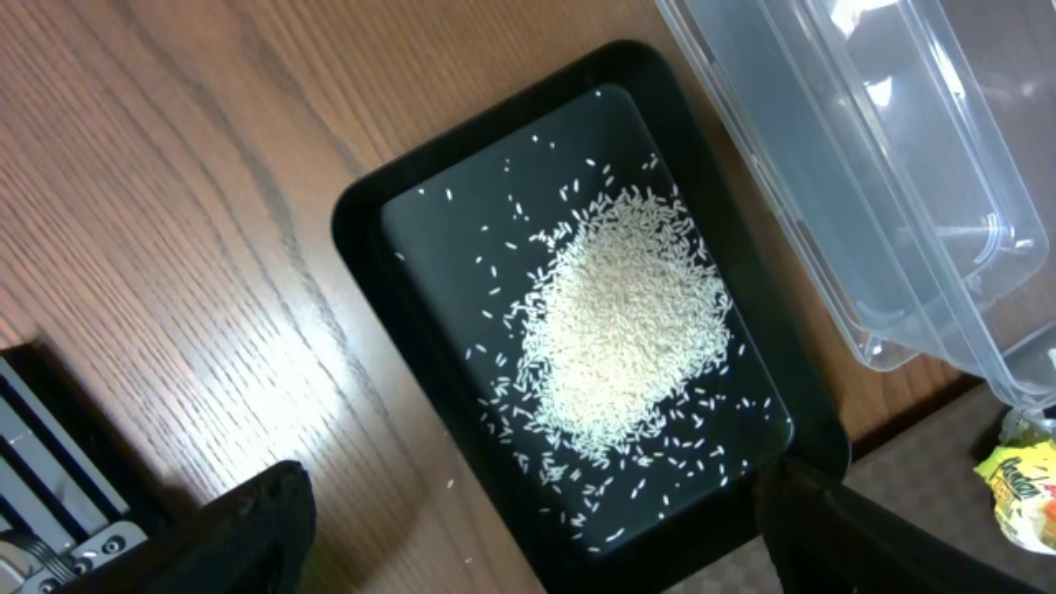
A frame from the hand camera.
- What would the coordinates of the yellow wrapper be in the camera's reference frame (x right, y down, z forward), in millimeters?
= (296, 106, 324)
